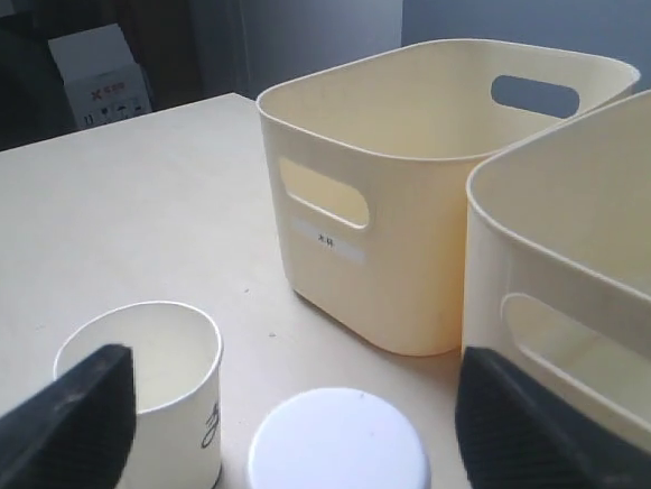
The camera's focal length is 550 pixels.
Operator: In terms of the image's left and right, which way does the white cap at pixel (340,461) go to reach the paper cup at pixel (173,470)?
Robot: left
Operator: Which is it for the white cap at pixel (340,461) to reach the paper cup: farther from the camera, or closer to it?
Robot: farther
